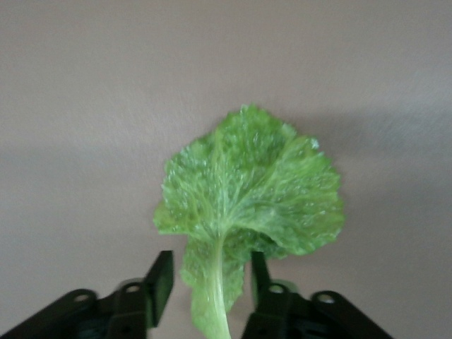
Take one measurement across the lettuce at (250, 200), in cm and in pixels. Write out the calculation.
Actual size: about 13.4 cm
Endpoints: (182, 265), (315, 139)
Apparent size = sqrt((315 - 182)^2 + (265 - 139)^2) = 183 px
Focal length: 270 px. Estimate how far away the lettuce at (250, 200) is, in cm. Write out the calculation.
Depth = focal length * actual size / apparent size = 270 * 13.4 / 183 = 19.8 cm
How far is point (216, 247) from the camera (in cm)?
19.4
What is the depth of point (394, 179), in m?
0.194
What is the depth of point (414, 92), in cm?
18.5
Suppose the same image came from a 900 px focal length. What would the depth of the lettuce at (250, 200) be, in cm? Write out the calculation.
Depth = focal length * actual size / apparent size = 900 * 13.4 / 183 = 65.9 cm
